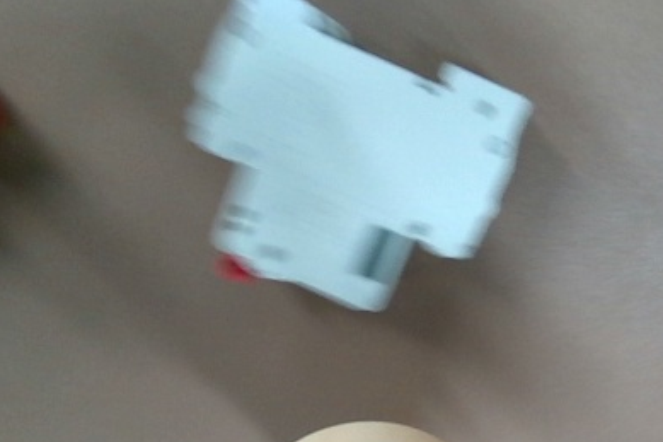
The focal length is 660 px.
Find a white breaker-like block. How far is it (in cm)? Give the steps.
Pixel: (365, 157)
Endpoints: (286, 280), (383, 60)
Size in the image = sqrt((383 - 286)^2 + (280 - 60)^2) = 240 px
Real size ≈ 6.0 cm
Depth = focal length * real size / size in the image = 660 * 6.0 / 240 = 16.5 cm
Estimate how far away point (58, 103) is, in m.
0.203
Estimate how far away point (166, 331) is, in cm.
21.8
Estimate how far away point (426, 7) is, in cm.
18.4
